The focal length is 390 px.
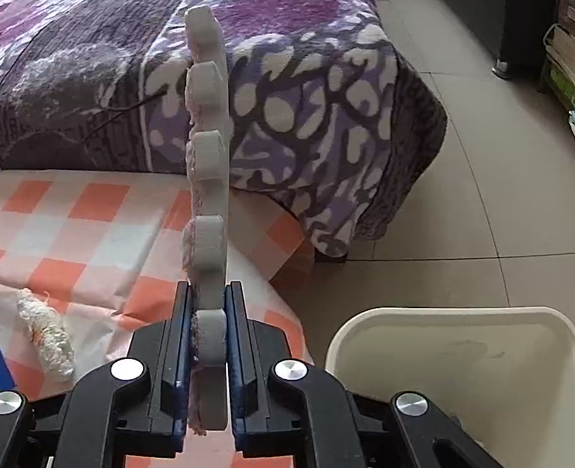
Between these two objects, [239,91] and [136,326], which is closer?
[136,326]

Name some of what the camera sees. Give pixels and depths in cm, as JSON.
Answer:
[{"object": "purple cover", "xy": [116, 39], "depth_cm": 44.6}, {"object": "white bin", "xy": [465, 413], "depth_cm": 42.3}, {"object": "grey notched foam strip", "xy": [208, 165], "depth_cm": 11.5}, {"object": "frayed white wad", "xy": [46, 338], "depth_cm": 25.1}]

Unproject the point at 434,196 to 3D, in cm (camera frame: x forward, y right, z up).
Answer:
(70.7, 28.3, 6.4)

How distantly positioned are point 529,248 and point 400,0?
1.18 meters

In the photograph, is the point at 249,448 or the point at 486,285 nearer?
the point at 249,448

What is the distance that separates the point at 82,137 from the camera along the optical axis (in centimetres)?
41.4

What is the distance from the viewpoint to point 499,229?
2.129 ft

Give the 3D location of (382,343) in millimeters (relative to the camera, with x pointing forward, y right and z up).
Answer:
(310, 81, -90)

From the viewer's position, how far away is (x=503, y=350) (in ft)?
1.05

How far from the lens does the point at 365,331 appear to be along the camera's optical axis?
0.29 metres

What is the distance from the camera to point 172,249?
34.5 cm

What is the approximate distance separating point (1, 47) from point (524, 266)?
104.1 centimetres

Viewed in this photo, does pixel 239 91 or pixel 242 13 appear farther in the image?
pixel 242 13

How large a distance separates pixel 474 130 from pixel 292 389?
901 mm

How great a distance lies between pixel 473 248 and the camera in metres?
0.63

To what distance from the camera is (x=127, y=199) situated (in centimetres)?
38.6

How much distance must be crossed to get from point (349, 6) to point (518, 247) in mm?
496

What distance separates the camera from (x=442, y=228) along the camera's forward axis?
661 mm
